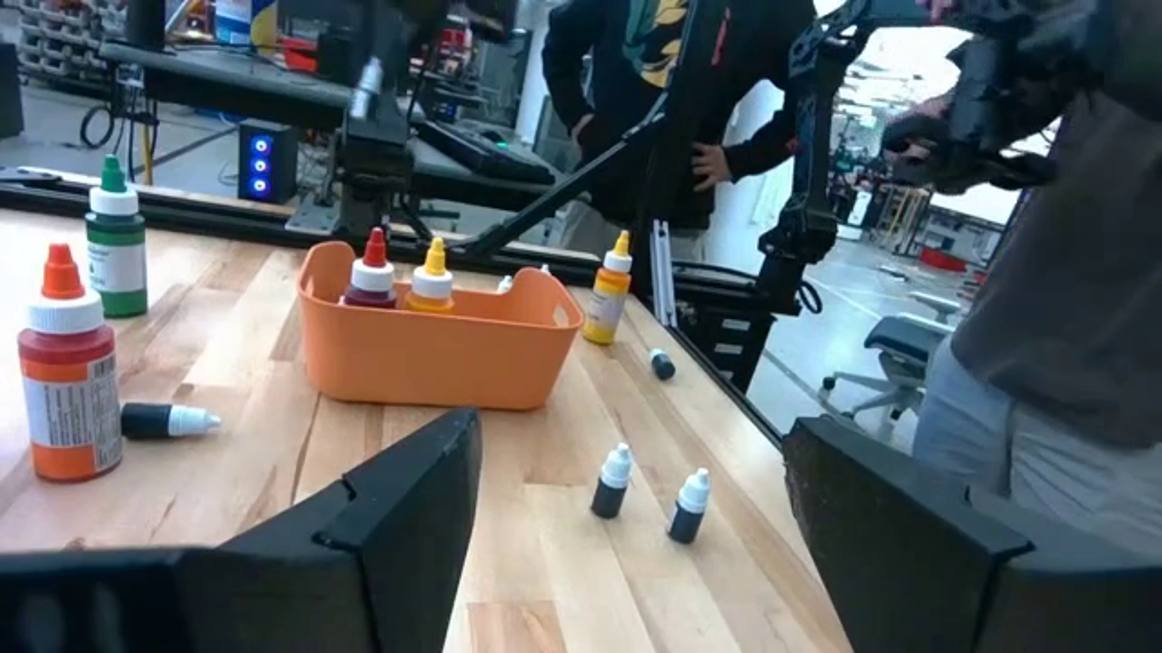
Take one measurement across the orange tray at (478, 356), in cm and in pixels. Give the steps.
Actual size ≈ 18.7 cm
Edge pixels: (302, 315), (567, 352)
Apparent size = √((567 − 302)² + (352 − 315)²) = 268 px
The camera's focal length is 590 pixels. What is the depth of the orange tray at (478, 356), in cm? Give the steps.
Distance from the camera = focal length × actual size / apparent size = 590 × 18.7 / 268 = 41.2 cm
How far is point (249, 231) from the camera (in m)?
0.655
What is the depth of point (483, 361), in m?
0.439
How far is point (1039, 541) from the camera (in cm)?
6.2
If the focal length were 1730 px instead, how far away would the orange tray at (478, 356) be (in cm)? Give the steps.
Distance from the camera = focal length × actual size / apparent size = 1730 × 18.7 / 268 = 120.7 cm
